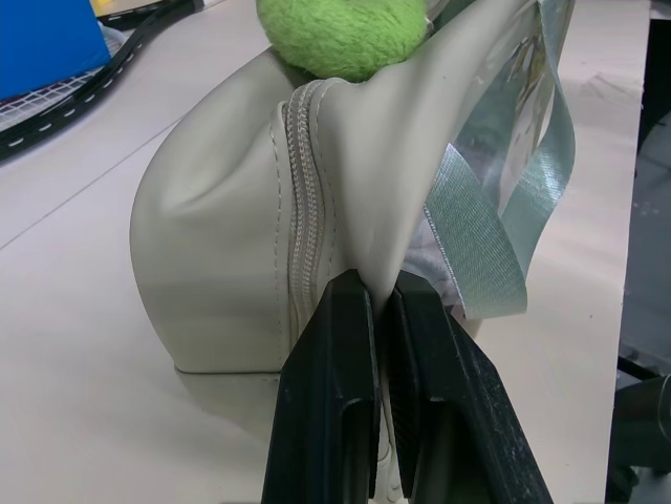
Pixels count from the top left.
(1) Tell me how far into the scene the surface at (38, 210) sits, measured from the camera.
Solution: ~30.9 centimeters
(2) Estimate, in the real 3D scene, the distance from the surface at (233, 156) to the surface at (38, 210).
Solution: ~27.9 centimeters
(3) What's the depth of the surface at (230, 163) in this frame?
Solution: ~11.0 centimeters
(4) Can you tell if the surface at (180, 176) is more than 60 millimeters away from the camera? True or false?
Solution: True
